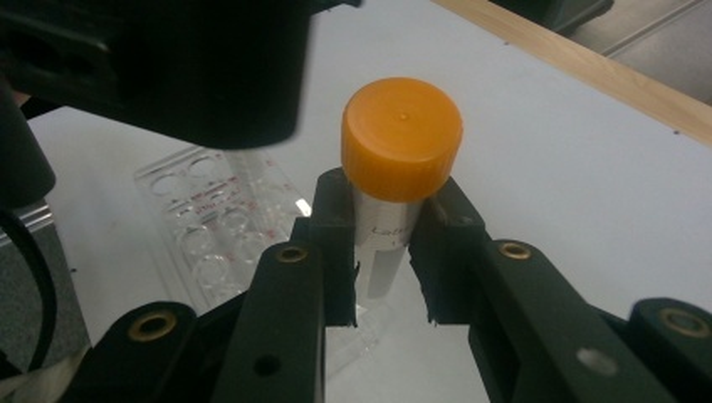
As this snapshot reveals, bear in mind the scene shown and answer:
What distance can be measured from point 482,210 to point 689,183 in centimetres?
18.2

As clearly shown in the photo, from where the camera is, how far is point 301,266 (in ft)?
0.229

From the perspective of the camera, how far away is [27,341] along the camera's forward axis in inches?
34.94

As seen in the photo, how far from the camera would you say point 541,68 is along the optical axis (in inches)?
16.07

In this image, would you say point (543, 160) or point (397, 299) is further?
point (543, 160)

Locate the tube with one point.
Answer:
[387, 227]

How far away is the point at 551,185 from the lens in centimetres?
30.8

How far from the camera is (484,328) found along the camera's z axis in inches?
2.95

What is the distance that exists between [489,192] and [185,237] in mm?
232

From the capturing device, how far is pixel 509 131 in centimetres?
34.7

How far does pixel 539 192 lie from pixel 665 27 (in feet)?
7.219

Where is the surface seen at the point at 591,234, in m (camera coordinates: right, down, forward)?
(0.182, 0.025, 0.279)

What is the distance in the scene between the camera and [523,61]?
0.417 meters

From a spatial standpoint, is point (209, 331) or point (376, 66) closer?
point (209, 331)

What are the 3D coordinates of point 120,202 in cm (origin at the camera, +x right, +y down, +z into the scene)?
(-19.5, 0.1, 30.1)

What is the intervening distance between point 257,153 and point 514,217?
202mm

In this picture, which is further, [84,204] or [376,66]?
[376,66]

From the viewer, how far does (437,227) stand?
0.263 feet
